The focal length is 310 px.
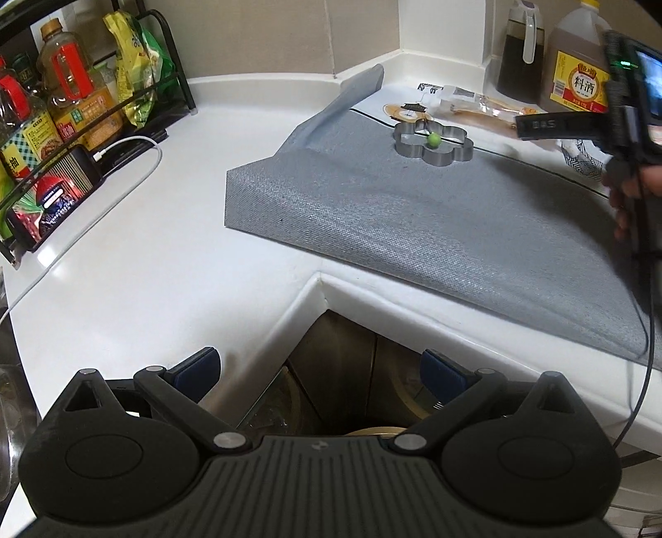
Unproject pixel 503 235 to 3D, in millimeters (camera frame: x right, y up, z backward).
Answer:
(130, 30, -193)

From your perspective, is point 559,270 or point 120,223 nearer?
point 559,270

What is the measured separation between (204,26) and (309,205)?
405 millimetres

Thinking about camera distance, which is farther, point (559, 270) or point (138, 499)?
point (559, 270)

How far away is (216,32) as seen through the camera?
1.097 feet

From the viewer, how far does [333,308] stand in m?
0.228

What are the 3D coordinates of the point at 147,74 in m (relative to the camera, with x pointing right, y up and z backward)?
(-0.282, 0.324, -0.352)

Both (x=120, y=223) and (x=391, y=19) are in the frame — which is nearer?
(x=120, y=223)

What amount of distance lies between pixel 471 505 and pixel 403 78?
0.564 metres

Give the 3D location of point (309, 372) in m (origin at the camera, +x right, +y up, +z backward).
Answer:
(-0.014, -0.098, -0.303)

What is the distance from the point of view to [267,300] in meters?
0.205

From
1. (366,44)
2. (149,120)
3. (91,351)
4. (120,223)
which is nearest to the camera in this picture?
(91,351)

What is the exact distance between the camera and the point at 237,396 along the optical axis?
0.177 metres

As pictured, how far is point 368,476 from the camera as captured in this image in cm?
4.9

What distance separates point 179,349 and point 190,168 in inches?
9.41

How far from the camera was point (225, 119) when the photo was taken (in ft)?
1.354

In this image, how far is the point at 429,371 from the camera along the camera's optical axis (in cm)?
12.7

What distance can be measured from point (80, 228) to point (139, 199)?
99 millimetres

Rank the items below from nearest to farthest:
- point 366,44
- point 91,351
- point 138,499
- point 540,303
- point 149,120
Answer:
1. point 138,499
2. point 540,303
3. point 91,351
4. point 366,44
5. point 149,120

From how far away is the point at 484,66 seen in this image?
0.374 m

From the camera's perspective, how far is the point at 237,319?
7.83 inches

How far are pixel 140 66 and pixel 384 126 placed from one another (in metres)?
0.389

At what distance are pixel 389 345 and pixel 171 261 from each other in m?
0.208
